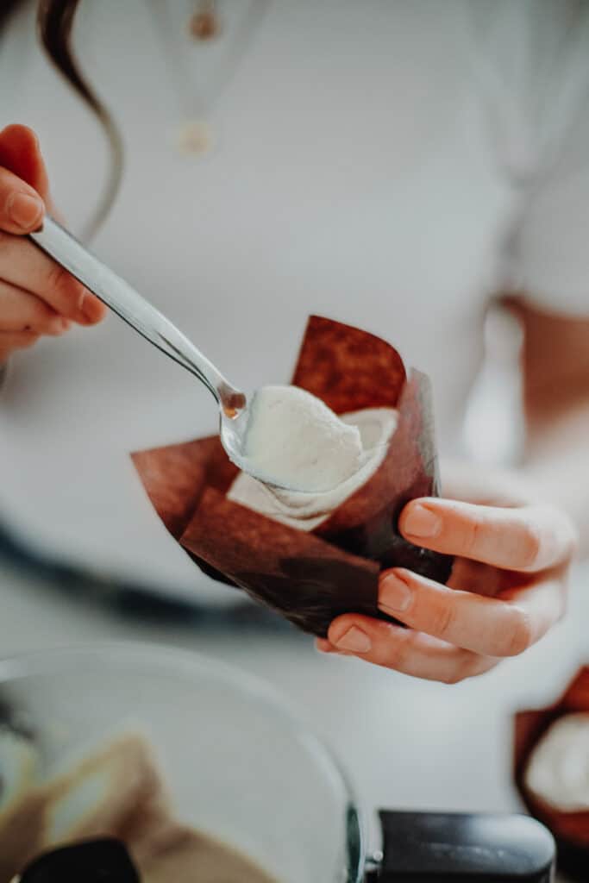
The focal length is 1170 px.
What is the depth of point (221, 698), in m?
0.453
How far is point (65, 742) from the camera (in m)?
0.447
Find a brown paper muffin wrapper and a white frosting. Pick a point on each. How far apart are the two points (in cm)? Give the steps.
Brown paper muffin wrapper: at (346, 530), depth ≈ 35.0 cm
White frosting: at (328, 500), depth ≈ 35.1 cm
Offset in the image plane ≈ 1.1 cm
Depth offset = 35.1 - 35.0 = 0.1 cm
Total distance = √(offset in the image plane² + depth offset²) = √(1.1² + 0.1²) = 1.1 cm
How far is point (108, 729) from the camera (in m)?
0.454
